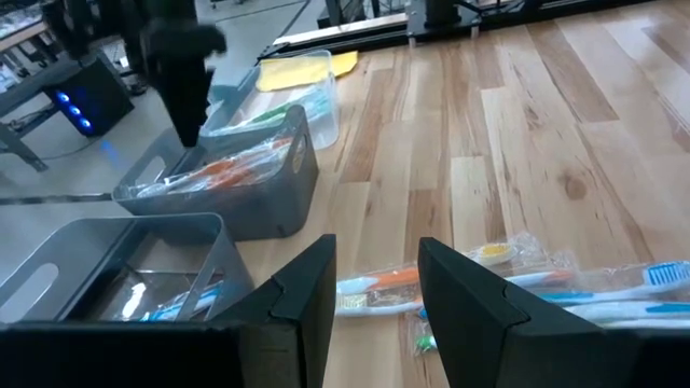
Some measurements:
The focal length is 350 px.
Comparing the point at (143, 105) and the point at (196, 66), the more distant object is the point at (143, 105).
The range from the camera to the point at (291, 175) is 0.348 metres.
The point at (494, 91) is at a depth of 0.474 metres.
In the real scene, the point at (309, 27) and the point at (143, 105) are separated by 1.877 metres, point to point.
